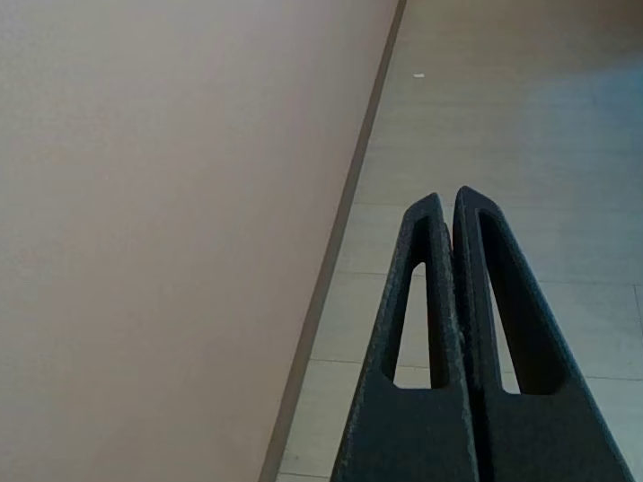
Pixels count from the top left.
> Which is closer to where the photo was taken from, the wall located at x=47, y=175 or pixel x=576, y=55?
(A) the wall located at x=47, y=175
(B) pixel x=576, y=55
A
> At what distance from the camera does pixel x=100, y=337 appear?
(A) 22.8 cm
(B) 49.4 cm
B
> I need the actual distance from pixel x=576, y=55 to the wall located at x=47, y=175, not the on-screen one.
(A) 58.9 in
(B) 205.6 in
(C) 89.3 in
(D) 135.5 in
A
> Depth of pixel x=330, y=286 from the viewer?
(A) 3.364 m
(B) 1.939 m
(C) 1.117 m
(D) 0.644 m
C
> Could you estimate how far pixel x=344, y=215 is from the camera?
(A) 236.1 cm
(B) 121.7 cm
B
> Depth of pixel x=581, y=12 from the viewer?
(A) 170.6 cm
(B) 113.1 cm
A
